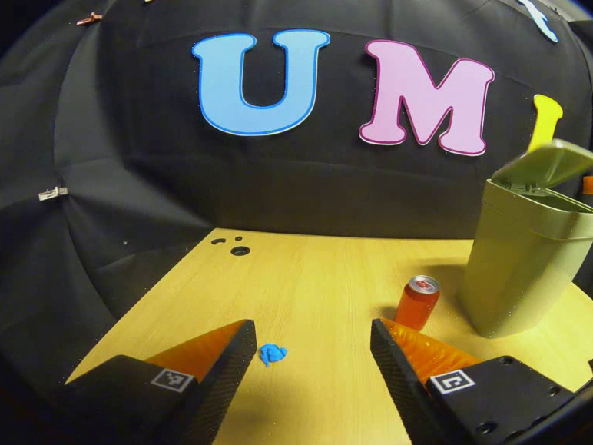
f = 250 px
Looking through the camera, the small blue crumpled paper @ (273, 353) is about 317 mm away.
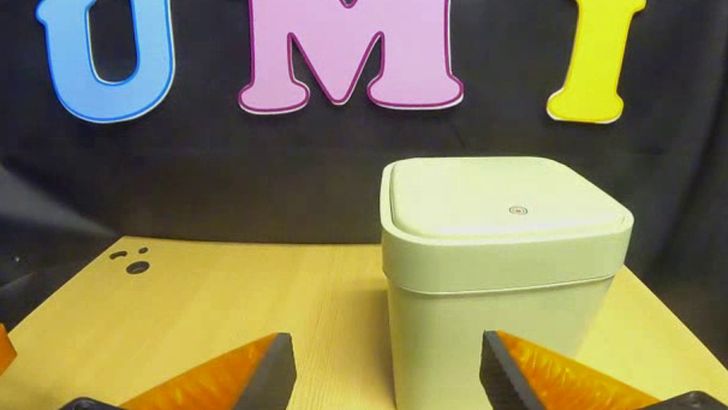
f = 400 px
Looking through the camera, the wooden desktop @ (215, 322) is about 557 mm away.
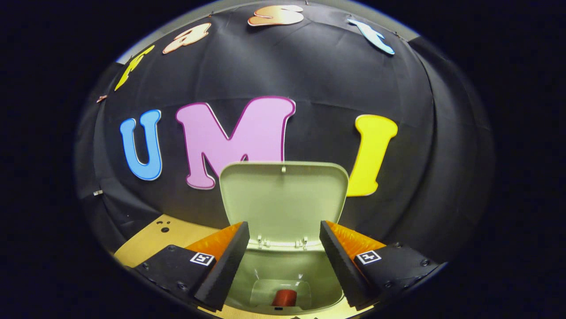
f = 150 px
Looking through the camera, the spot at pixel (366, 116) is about 318 mm away.
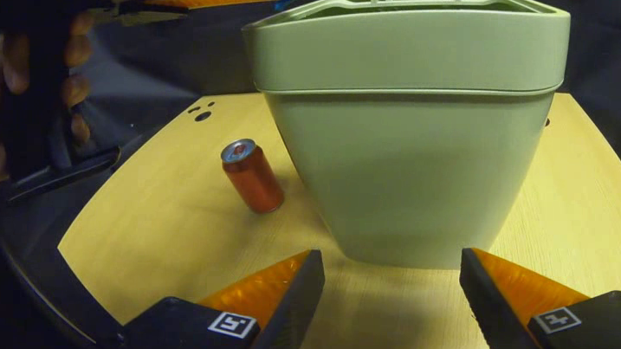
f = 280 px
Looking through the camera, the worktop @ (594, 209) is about 226 mm away.
